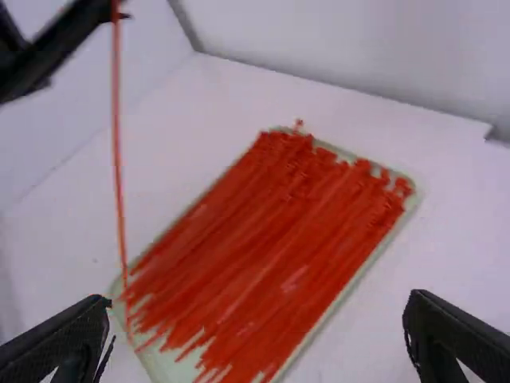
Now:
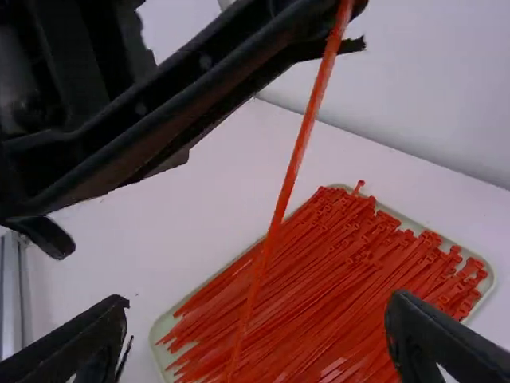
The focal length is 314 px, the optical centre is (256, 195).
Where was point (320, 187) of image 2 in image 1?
[261, 132]
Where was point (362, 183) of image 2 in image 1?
[300, 122]
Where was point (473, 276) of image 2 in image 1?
[400, 194]
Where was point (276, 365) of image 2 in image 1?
[226, 300]
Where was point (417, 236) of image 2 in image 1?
[350, 165]
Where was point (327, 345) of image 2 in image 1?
[270, 276]
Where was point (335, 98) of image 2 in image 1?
[272, 41]
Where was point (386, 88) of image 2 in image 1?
[317, 22]
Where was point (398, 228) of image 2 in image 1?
[334, 161]
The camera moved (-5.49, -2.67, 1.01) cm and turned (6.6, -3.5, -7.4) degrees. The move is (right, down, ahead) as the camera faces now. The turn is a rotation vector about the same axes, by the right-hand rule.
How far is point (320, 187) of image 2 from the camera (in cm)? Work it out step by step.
In image 1: (261, 132)
Lens distortion: small
With the camera's turn undone = (261, 132) rotated by (-6.6, 3.5, 7.4) degrees = (286, 171)
Disparity in x = 286 - 320 = -34 px
Pixels from centre = 286 - 256 = 30 px
Depth = (focal length * move right - pixels from centre * move ahead) / disparity = (314 * (-5.49) - 30 * 1.01) / (-34) = (-1723.86 - 30.3) / (-34) = -1754.16 / (-34) = 51.6 cm
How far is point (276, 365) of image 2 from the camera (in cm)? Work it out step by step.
In image 1: (226, 300)
Lens distortion: small
With the camera's turn undone = (226, 300) rotated by (-6.6, 3.5, 7.4) degrees = (228, 337)
Disparity in x = 228 - 276 = -48 px
Pixels from centre = 228 - 256 = -28 px
Depth = (focal length * move right - pixels from centre * move ahead) / disparity = (314 * (-5.49) - (-28) * 1.01) / (-48) = (-1723.86 - (-28.28)) / (-48) = -1695.58 / (-48) = 35.3 cm
